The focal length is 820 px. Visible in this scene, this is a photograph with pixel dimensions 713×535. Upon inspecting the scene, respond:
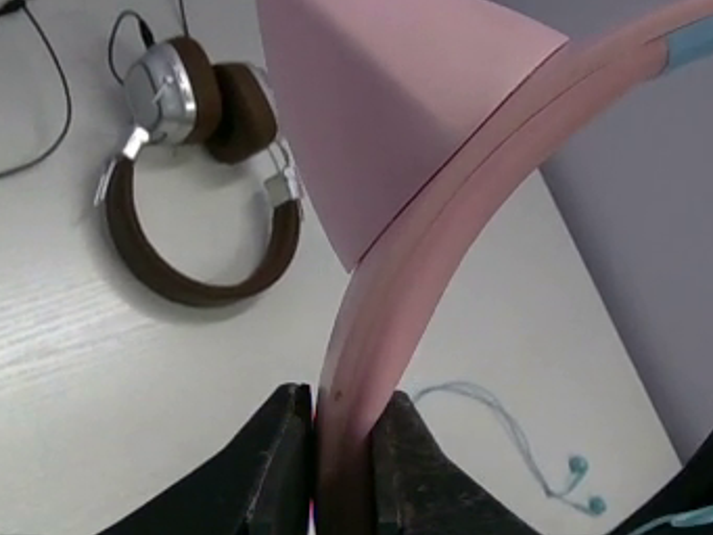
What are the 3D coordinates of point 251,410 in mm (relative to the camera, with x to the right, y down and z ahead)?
(-77, 105, 598)

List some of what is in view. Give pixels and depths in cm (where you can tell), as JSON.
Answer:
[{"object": "pink headband", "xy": [431, 197], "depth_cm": 11.4}, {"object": "dark cable", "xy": [15, 3]}]

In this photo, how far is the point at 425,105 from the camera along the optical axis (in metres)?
0.12

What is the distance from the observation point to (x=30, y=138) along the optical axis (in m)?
0.57

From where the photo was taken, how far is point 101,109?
617mm

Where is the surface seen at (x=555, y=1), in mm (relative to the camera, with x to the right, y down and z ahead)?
(218, -291, 904)

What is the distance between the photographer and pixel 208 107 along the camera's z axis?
1.966 feet

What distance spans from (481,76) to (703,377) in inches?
34.15

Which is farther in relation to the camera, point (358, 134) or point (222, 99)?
point (222, 99)

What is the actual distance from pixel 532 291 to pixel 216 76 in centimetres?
40.8

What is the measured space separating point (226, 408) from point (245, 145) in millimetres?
200

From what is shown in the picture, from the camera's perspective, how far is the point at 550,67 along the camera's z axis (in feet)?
0.37

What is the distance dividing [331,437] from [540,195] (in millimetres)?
844

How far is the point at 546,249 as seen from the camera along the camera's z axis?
897 millimetres

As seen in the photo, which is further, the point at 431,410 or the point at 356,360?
the point at 431,410

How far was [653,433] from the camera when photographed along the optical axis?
0.90 meters

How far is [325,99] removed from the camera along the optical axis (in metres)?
0.12
